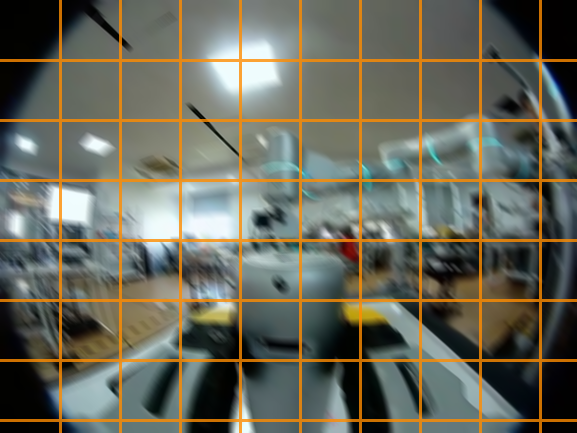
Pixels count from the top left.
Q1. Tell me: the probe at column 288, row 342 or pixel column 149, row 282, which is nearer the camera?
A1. probe at column 288, row 342

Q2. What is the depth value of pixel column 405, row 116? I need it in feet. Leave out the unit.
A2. 7.1

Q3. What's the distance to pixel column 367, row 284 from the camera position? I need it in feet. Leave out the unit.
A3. 10.8

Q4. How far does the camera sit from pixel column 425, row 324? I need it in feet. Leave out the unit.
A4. 1.1

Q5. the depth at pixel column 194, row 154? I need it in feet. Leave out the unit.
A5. 10.6

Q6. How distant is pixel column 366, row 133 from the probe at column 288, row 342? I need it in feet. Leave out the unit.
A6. 11.0

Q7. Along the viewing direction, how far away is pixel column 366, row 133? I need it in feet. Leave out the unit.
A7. 9.1

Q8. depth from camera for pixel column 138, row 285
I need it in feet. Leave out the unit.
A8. 9.6

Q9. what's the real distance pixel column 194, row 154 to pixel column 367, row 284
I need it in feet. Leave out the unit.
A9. 13.7

